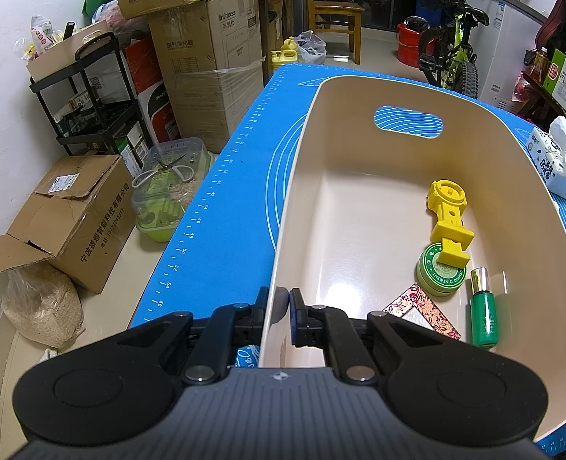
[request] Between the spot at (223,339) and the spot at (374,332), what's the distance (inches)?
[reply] Estimated: 1.9 inches.
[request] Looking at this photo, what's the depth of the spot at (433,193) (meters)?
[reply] Roughly 0.260 meters.
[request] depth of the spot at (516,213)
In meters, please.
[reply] The spot at (516,213) sits about 0.179 meters away.
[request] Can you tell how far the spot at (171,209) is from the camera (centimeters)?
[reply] Maybe 75.7 centimeters.
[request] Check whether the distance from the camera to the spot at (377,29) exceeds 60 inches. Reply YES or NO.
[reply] YES
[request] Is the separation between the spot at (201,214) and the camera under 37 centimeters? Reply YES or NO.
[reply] YES
